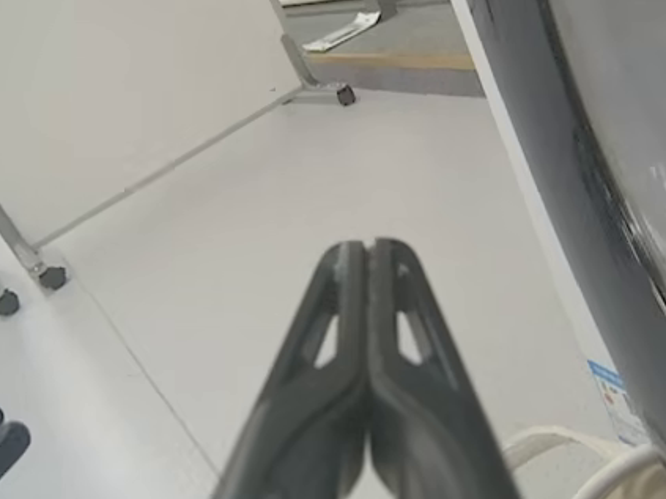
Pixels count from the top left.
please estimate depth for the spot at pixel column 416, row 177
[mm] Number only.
1590
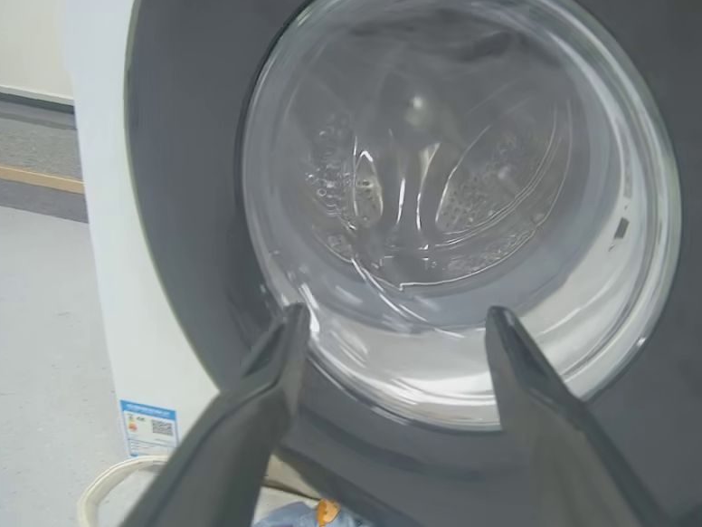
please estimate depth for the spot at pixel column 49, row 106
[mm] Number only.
1266
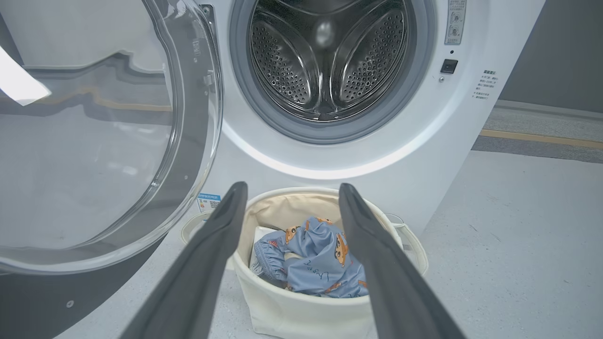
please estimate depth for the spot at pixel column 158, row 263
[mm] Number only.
589
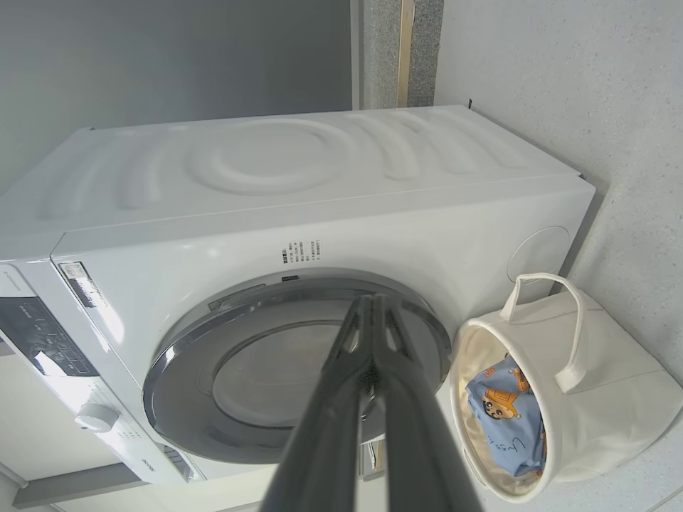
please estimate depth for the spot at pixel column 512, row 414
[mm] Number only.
466
